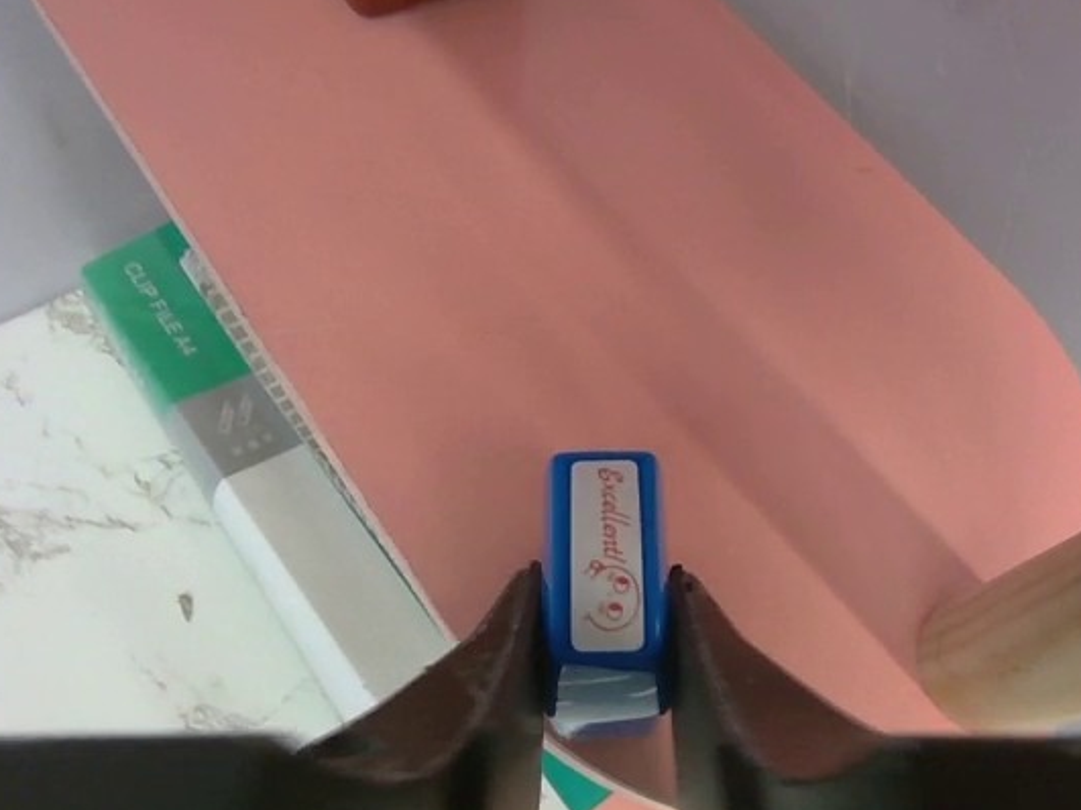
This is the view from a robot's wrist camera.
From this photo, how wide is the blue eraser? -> 0.019 m
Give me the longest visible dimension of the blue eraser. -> 0.049 m
